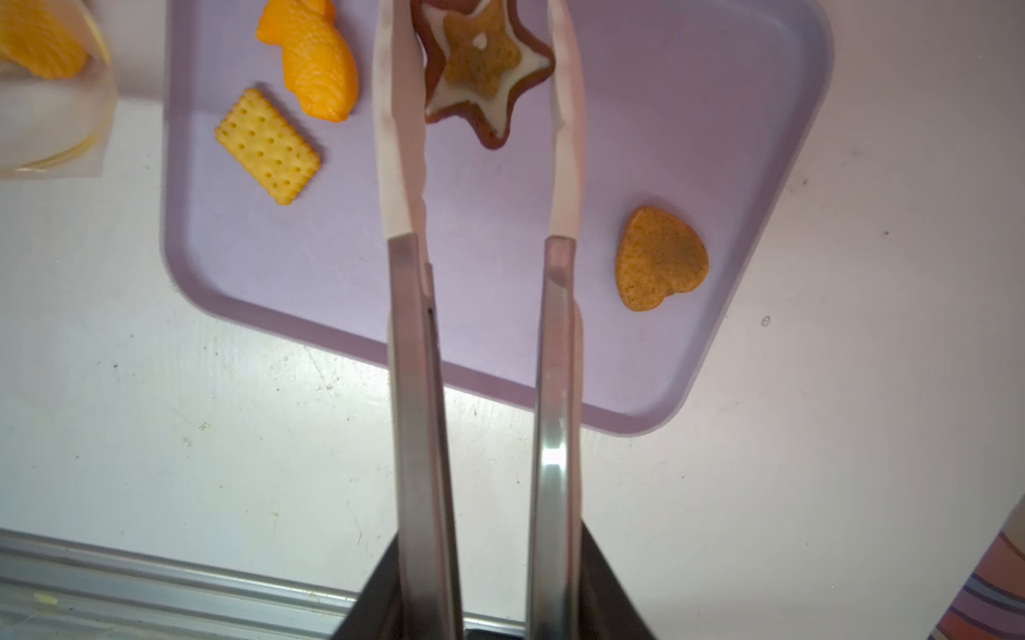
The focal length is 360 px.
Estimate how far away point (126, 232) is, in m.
0.211
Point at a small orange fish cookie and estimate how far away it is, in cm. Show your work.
Location: (297, 23)
Edge pixels: (283, 69), (347, 44)
Apparent span = sqrt((347 - 283)^2 + (69 - 44)^2) = 69 px
Physical span: about 3.4 cm
Depth = focal length * physical span / apparent span = 360 * 3.4 / 69 = 17.7 cm
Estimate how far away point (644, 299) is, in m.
0.204
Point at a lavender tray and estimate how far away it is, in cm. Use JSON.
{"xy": [706, 76], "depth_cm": 18.5}
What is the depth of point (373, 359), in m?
0.218
